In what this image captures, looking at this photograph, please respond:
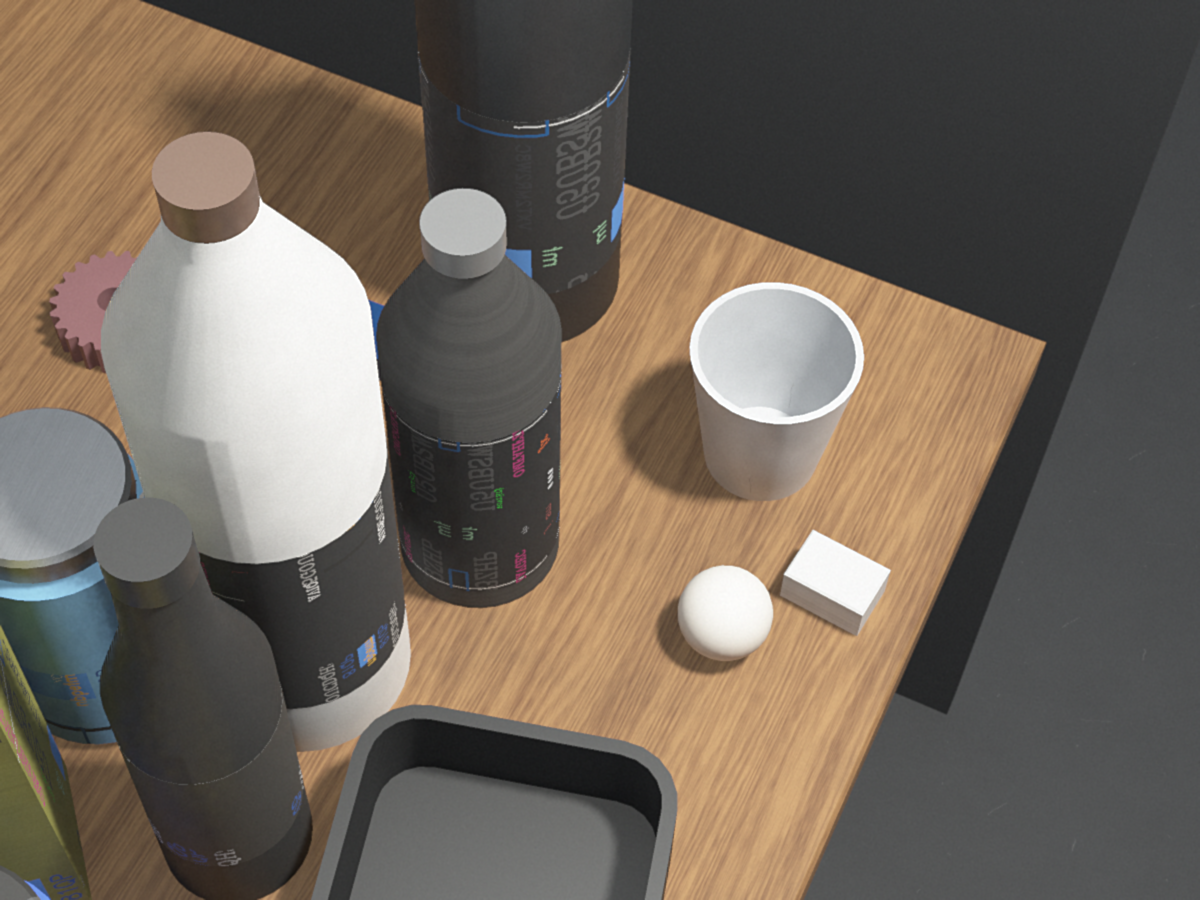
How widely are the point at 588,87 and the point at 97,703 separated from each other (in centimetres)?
31.2

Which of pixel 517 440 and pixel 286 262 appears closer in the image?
pixel 286 262

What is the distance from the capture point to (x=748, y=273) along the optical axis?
985mm

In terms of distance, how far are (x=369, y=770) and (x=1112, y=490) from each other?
45.39 inches

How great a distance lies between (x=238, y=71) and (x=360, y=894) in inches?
17.66

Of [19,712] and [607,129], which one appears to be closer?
[19,712]

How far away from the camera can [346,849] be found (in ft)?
2.562

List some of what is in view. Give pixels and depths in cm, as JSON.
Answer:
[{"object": "block", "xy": [834, 582], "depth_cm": 87.0}, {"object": "bottle", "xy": [198, 713], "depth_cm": 68.2}]

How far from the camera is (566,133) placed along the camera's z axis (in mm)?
839

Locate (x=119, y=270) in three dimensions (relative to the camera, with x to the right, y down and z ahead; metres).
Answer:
(-0.223, -0.083, 0.954)

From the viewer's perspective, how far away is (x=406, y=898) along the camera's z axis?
0.808 m

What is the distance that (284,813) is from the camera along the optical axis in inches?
30.32

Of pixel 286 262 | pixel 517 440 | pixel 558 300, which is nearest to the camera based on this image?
pixel 286 262

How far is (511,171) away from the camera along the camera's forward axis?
0.854 meters

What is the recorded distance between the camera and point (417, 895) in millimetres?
809

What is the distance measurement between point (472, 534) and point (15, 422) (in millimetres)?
185

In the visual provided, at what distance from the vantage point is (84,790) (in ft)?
2.733

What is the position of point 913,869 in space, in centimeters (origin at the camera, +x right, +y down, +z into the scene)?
(24.7, 33.0, 161.8)
